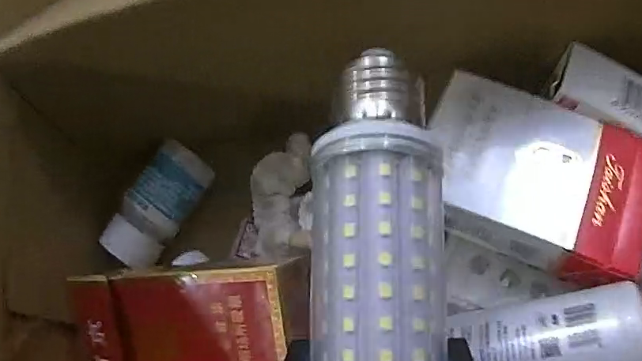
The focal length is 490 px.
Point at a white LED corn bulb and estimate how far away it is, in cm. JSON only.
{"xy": [377, 295], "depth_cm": 10.5}
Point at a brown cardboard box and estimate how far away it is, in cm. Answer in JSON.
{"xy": [202, 13], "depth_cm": 13.0}
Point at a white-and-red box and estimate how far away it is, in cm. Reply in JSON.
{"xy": [544, 185], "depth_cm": 15.9}
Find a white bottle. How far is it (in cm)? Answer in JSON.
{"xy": [175, 178], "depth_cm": 18.6}
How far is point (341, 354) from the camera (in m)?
0.10
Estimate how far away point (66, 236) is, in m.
0.16
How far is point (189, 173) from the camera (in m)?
0.19
